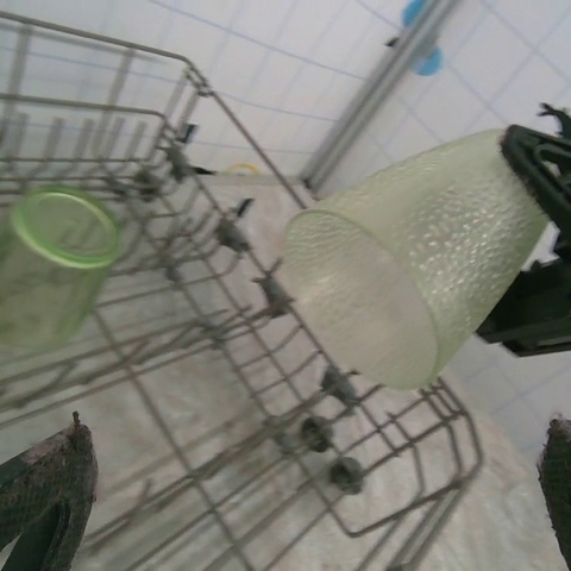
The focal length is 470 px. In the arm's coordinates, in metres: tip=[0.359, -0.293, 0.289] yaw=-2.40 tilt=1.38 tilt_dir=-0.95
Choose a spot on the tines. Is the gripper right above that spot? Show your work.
Tines: pixel (226, 233)
Going straight down, the gripper lands: below the picture
Gap right in the picture ≈ 0.019 m
Gap up in the picture ≈ 0.338 m
Picture right, in the arm's axes = (cos(yaw), sin(yaw)) = (cos(-2.40), sin(-2.40)) = (-0.737, -0.675)
Picture up, in the arm's axes = (-sin(yaw), cos(yaw)) = (0.675, -0.737)
Move = gap right × picture right + gap up × picture up = 0.019 × (-0.737, -0.675) + 0.338 × (0.675, -0.737) = (0.214, -0.262) m
New position = tip + move = (0.359, -0.293) + (0.214, -0.262) = (0.573, -0.555) m
Distance to move = √(0.214² + (-0.262)²) = 0.338 m
Lined up (within 0.02 m)? 0.338 ≥ 0.02, so no
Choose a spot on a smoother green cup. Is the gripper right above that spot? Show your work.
Smoother green cup: pixel (48, 268)
Going straight down, the gripper lands: below the picture
Gap right in the picture ≈ -0.089 m
Gap up in the picture ≈ 0.164 m
Picture right, in the arm's axes = (cos(yaw), sin(yaw)) = (cos(-2.40), sin(-2.40)) = (-0.737, -0.675)
Picture up, in the arm's axes = (-sin(yaw), cos(yaw)) = (0.675, -0.737)
Move = gap right × picture right + gap up × picture up = -0.089 × (-0.737, -0.675) + 0.164 × (0.675, -0.737) = (0.176, -0.061) m
New position = tip + move = (0.359, -0.293) + (0.176, -0.061) = (0.535, -0.354) m
Distance to move = √(0.176² + (-0.061)²) = 0.186 m
Lined up (within 0.02 m)? 0.186 ≥ 0.02, so no
